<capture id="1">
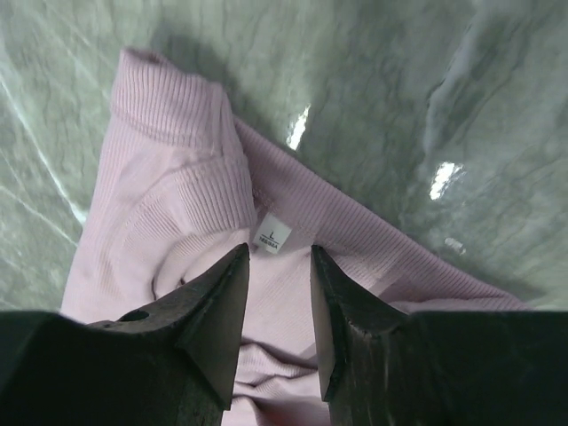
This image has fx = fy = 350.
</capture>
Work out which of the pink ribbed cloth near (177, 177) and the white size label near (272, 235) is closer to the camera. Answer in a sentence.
Of the pink ribbed cloth near (177, 177) and the white size label near (272, 235), the lower depth value goes to the pink ribbed cloth.

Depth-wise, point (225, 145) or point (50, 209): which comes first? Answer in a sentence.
Of point (225, 145) and point (50, 209), nearest the camera position is point (225, 145).

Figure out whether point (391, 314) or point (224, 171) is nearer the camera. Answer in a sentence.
Between point (224, 171) and point (391, 314), the one closer to the camera is point (391, 314).

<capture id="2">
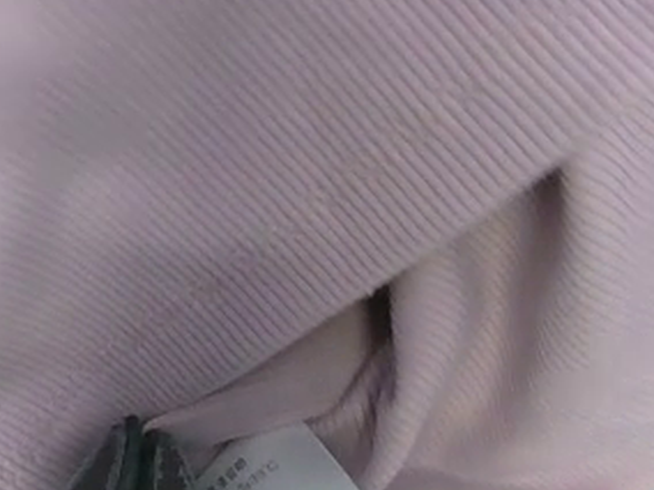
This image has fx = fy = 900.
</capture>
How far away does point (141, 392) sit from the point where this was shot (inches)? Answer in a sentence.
Point (141, 392) appears at a camera distance of 5.3in.

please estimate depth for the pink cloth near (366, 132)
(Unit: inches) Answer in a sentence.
Measured from the camera, the pink cloth near (366, 132) is 5.1in away.

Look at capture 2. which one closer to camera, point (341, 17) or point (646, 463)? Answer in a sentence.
Of the two, point (341, 17) and point (646, 463), the one nearest the camera is point (341, 17).

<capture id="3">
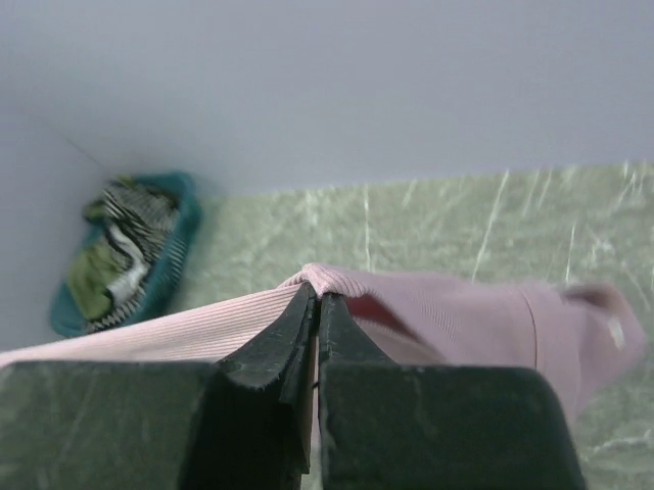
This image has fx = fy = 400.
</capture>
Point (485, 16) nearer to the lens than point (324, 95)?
yes

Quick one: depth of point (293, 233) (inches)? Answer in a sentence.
The range from the camera to point (293, 233) is 29.7in.

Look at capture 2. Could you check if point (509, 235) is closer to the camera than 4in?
no

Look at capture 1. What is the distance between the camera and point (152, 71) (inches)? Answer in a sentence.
The range from the camera to point (152, 71) is 4.5in.

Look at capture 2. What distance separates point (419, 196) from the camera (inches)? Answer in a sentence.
Relative to the camera, point (419, 196) sits at a depth of 5.2in.

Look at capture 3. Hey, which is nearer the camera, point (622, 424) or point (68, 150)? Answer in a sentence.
Between point (622, 424) and point (68, 150), the one more in the foreground is point (622, 424).

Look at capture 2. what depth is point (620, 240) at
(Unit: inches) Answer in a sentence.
Point (620, 240) appears at a camera distance of 5.7in.

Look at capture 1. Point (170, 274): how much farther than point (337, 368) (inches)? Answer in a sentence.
The difference in camera distance, point (170, 274) minus point (337, 368), is 4.5in.

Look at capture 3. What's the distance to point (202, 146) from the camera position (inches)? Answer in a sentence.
Point (202, 146) is at a depth of 29.6in.

